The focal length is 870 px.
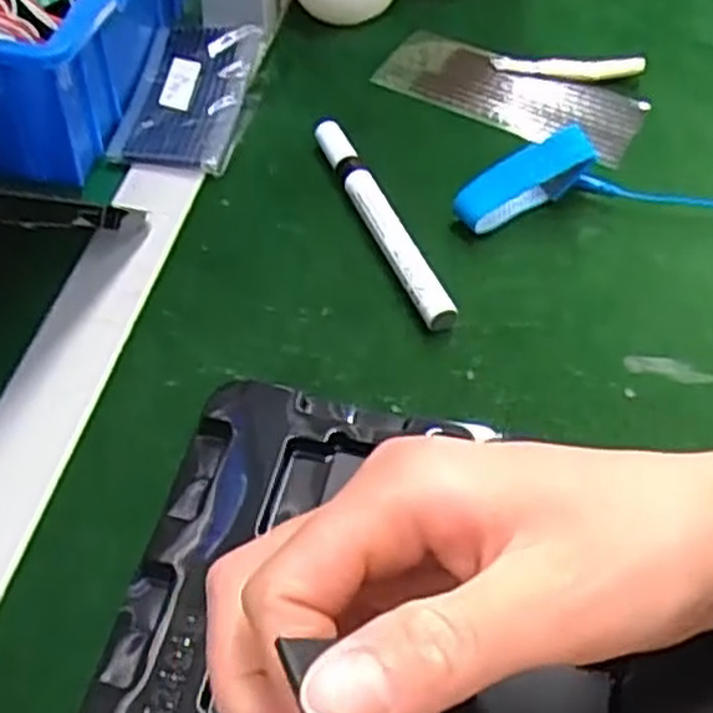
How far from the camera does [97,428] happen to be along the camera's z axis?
358mm

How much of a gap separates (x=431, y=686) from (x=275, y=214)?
1.032 ft

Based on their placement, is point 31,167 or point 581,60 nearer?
point 31,167

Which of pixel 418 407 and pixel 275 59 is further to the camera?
pixel 275 59

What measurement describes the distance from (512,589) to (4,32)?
33.4 centimetres

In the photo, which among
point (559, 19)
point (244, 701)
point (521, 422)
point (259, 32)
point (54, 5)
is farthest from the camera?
point (559, 19)

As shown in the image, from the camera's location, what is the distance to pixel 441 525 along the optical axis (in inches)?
7.60

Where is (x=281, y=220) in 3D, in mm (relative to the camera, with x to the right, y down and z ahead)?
(-38, -69, 444)

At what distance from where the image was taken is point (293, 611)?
0.616 feet

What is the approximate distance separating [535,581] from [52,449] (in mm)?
232

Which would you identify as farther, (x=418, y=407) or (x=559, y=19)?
(x=559, y=19)

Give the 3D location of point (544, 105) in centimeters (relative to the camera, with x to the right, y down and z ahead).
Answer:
(10.7, -14.3, 50.2)

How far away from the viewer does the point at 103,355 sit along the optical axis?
1.246 feet

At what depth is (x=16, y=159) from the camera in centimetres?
44.1

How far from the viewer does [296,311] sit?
405 mm

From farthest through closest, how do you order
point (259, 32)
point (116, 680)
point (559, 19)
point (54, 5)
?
point (559, 19)
point (259, 32)
point (54, 5)
point (116, 680)

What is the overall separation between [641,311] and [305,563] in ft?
0.890

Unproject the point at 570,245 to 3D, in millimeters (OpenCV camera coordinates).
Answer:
(107, -55, 440)

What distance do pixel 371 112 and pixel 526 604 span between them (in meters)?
0.377

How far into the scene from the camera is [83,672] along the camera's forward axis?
0.300 meters

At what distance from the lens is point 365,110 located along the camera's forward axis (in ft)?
1.651

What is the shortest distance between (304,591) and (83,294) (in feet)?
0.834

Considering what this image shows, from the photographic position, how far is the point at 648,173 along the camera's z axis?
47.3 cm
